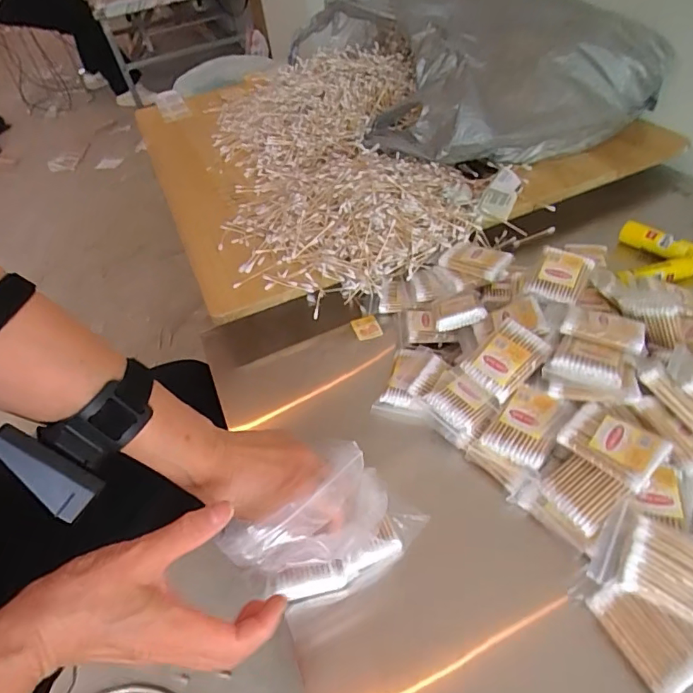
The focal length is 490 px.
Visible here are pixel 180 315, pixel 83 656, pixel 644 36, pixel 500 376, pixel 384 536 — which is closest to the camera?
pixel 83 656

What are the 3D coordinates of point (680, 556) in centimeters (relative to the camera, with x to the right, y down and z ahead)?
(24.7, 15.5, 36.4)

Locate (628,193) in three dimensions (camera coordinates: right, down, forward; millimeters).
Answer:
(417, -227, 708)

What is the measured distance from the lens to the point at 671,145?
2.176 ft

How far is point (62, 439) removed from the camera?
0.310 meters

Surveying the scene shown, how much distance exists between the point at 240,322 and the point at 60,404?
34.6 centimetres

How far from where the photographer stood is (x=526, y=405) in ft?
1.503

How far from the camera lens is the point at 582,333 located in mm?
468

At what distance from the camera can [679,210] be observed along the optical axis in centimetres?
69.1

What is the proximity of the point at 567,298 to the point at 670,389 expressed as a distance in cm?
13.6

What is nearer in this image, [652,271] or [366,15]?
[652,271]

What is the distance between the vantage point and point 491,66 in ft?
2.366

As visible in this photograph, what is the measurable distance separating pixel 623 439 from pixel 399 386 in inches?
8.37

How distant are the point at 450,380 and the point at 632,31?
56.9 cm

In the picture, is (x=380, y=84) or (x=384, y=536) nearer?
(x=384, y=536)

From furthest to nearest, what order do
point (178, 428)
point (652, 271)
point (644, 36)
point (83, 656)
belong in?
point (644, 36) → point (652, 271) → point (178, 428) → point (83, 656)

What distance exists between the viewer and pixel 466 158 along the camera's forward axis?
69.6 cm

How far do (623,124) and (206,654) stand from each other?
824mm

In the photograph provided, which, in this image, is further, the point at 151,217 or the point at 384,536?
the point at 151,217

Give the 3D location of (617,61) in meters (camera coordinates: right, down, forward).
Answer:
(0.380, -0.400, 0.664)

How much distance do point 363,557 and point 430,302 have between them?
1.011ft

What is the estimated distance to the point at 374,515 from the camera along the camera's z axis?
1.308 ft

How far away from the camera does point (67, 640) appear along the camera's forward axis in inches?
10.53
